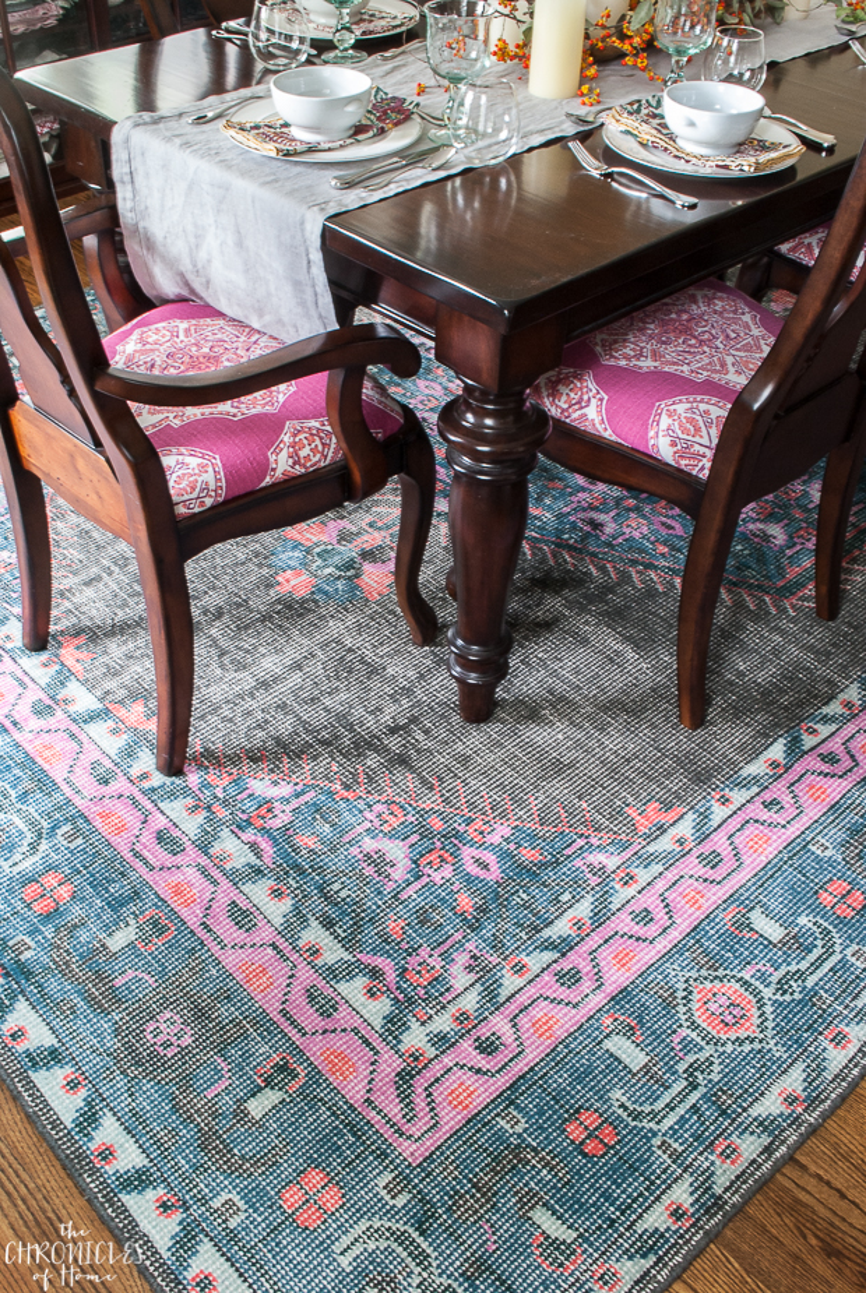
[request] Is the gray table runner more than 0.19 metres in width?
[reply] yes
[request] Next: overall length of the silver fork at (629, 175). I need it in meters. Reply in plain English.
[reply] My estimate is 0.20 metres.
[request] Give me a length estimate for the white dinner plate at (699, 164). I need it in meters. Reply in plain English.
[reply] 0.27 metres, roughly.
